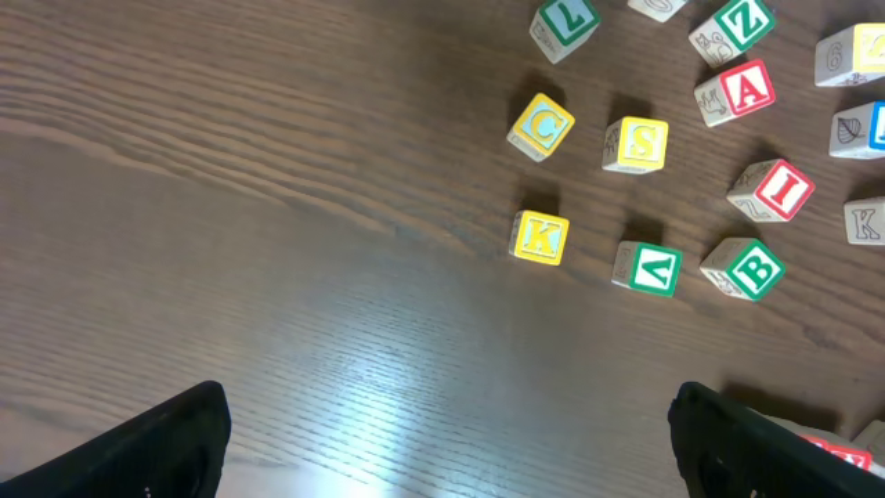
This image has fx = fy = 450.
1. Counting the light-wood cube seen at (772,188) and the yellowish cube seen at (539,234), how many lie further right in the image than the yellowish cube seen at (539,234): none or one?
one
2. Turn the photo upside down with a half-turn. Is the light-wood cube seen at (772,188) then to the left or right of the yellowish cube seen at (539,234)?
left
